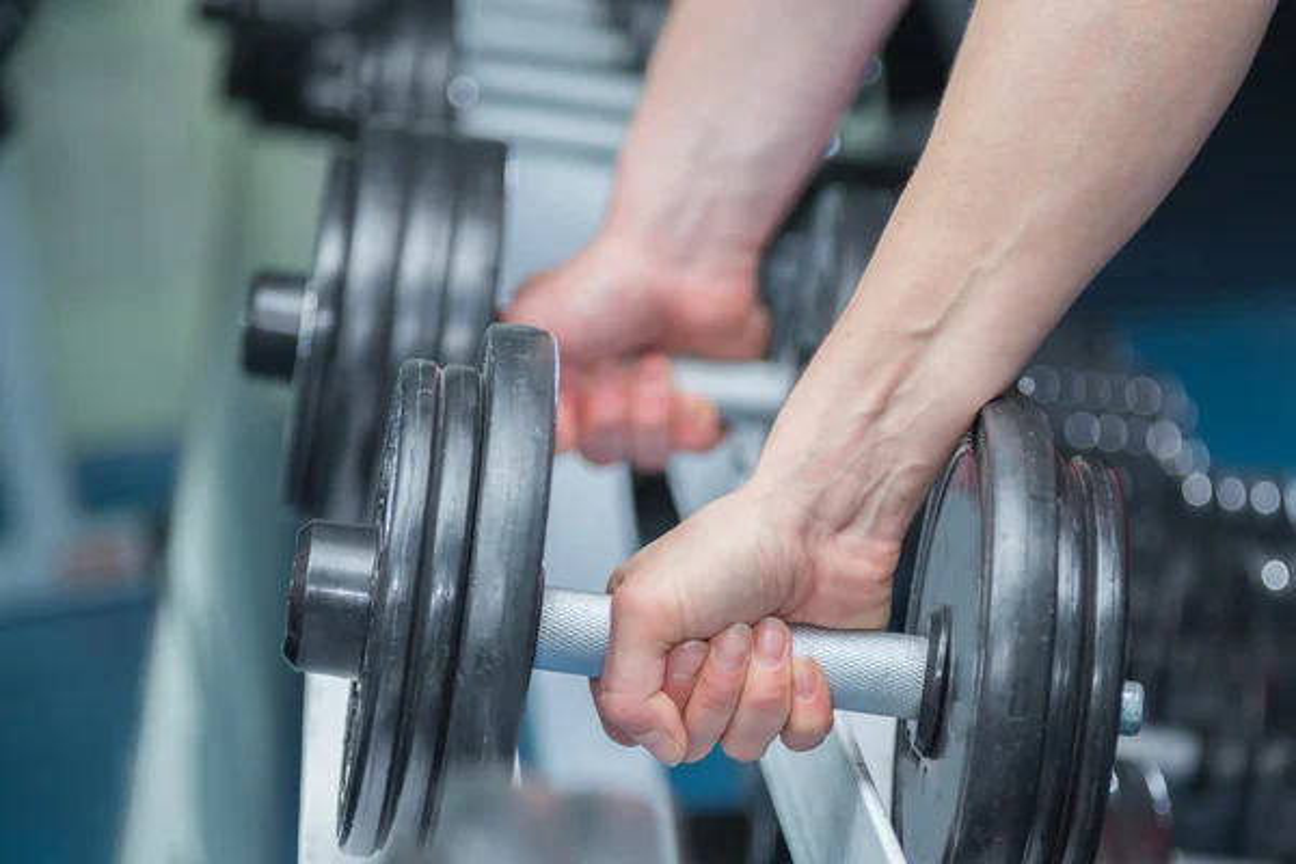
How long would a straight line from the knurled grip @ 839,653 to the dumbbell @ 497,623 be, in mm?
about 141mm

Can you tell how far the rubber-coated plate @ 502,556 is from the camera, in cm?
about 74cm

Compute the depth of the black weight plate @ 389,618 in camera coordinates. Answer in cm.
about 75cm

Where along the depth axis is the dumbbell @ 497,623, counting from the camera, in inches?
about 29in

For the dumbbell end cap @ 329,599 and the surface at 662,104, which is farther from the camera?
the surface at 662,104

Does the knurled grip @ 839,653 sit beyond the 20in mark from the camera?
yes

